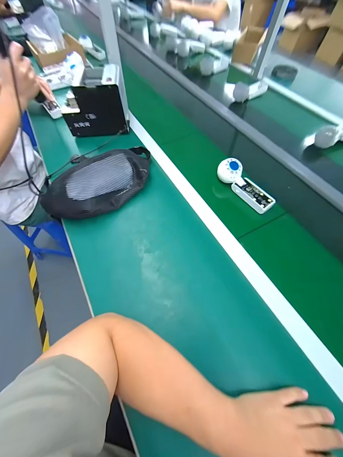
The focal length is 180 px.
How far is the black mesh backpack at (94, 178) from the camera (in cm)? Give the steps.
Opposite edges: (40, 203), (149, 169)
Actual span ≈ 28.6 cm
Span in pixels = sqrt((149 - 40)^2 + (203 - 169)^2) = 114 px
Depth = focal length * actual span / span in pixels = 180 * 28.6 / 114 = 45.2 cm
